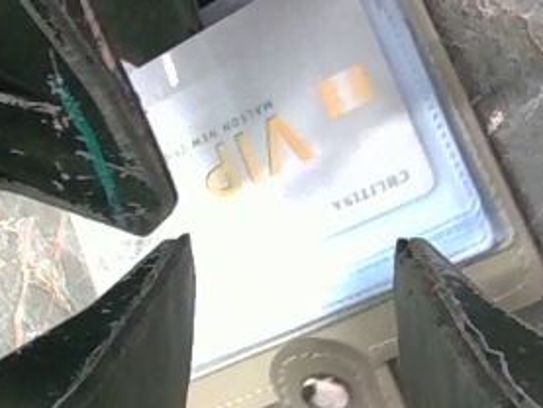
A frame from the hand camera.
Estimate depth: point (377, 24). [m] 0.182 m
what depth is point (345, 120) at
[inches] 7.2 in
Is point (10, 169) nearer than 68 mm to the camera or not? no
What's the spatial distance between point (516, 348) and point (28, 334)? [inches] 6.7 in
